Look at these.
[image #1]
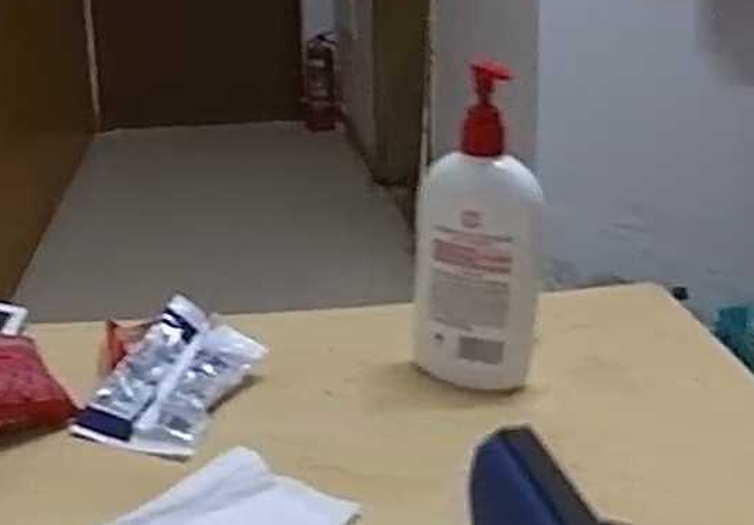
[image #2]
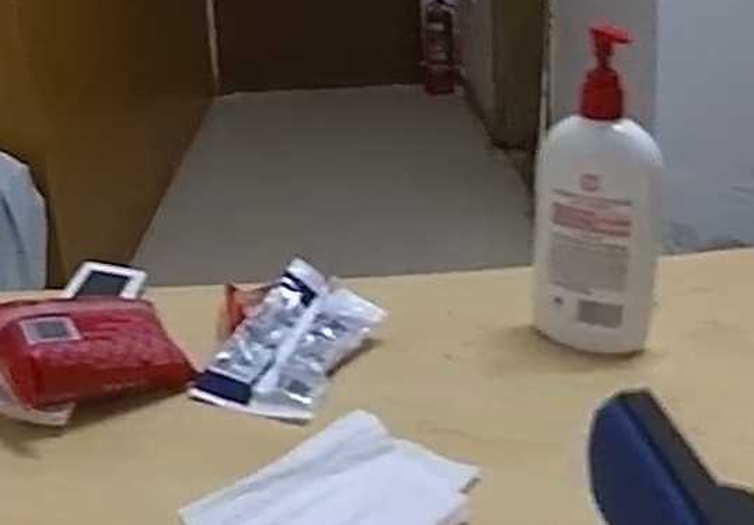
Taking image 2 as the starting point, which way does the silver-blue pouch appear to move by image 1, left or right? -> Left
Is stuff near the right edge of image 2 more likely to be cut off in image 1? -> No
